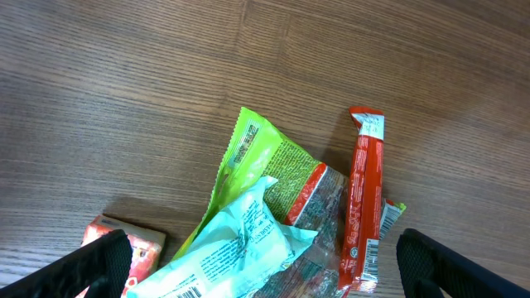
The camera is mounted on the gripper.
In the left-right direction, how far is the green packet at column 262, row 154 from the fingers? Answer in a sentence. To line the gripper up with the green packet at column 262, row 154, it needs to move 0.2 centimetres to the left.
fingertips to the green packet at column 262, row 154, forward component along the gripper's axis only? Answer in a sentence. The forward offset of the green packet at column 262, row 154 from the gripper's fingertips along the approach axis is 11.7 centimetres.
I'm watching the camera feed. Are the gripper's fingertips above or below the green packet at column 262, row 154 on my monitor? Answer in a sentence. The gripper's fingertips appear below the green packet at column 262, row 154 in the picture.
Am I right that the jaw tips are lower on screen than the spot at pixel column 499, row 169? Yes.
